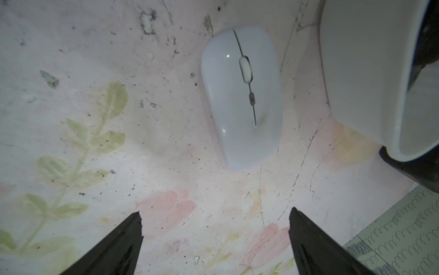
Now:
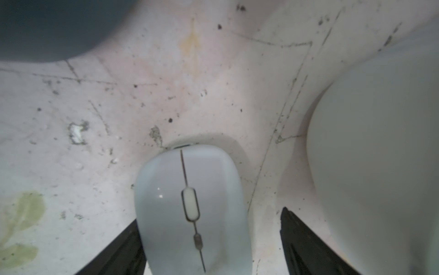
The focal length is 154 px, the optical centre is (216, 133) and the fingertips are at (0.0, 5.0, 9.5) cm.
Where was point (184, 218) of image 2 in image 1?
[242, 80]
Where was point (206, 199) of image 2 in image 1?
[256, 66]
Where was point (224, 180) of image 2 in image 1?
[267, 51]
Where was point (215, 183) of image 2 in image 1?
[261, 54]
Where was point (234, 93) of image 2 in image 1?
out of view
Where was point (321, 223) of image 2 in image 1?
[323, 105]
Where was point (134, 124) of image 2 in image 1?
[191, 13]
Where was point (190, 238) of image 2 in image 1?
[246, 96]
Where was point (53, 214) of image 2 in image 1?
[134, 103]
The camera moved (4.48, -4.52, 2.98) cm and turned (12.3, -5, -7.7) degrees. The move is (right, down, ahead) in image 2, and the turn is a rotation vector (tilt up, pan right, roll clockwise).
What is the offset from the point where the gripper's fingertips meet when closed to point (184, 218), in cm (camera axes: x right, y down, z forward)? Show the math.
Same point in image 1: (242, 80)
Lens distortion: small, but non-square pixels can throw off triangulation
Estimated depth ~ 7.4 cm
Right of the camera ~ -1.5 cm
Down from the camera ~ 3.8 cm
From the fingertips = (right, down, depth) - fingertips = (-1.5, 3.8, 7.4) - (0.0, 5.0, 9.5) = (-1.5, -1.2, -2.1) cm
Would closing now pinch that exact spot? no
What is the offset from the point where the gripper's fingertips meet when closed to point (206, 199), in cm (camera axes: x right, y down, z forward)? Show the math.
Same point in image 1: (256, 66)
Lens distortion: small, but non-square pixels can throw off triangulation
Estimated depth ~ 7.6 cm
Right of the camera ~ -0.5 cm
Down from the camera ~ 3.0 cm
From the fingertips = (right, down, depth) - fingertips = (-0.5, 3.0, 7.6) - (0.0, 5.0, 9.5) = (-0.5, -2.0, -1.9) cm
Would closing now pinch that exact spot? no
